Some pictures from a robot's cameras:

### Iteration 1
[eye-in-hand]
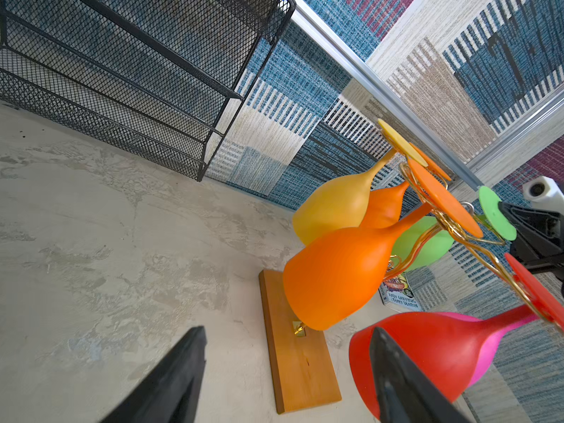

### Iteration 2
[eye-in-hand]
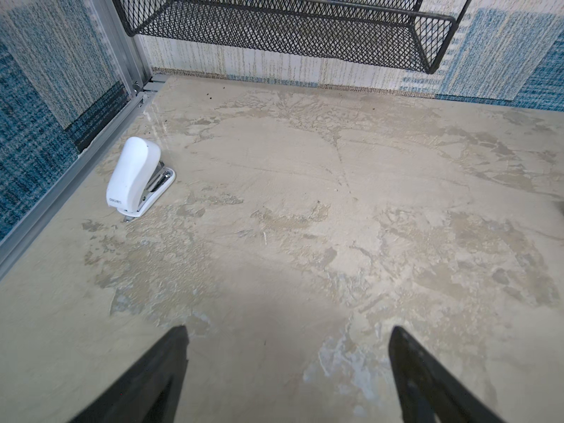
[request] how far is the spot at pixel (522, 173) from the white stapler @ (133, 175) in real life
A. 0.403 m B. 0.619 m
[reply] A
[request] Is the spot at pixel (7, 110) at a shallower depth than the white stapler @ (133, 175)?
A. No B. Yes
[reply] A
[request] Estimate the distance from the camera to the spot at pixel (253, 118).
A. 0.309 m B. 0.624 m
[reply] A
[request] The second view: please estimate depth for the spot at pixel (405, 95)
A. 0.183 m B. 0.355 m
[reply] B
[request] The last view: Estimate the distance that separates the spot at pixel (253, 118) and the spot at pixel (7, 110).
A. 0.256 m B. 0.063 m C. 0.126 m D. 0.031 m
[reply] A
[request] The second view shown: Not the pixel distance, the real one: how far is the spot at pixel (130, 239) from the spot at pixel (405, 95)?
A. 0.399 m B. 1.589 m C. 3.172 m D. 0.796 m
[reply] A
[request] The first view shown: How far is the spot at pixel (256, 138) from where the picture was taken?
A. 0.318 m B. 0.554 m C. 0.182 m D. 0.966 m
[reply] B
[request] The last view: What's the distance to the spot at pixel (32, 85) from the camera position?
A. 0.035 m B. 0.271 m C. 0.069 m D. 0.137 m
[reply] B
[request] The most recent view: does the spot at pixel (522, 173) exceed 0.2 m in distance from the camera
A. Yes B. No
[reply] A
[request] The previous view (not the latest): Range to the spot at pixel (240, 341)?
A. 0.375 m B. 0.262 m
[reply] A
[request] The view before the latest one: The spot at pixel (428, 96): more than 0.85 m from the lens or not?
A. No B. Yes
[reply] A
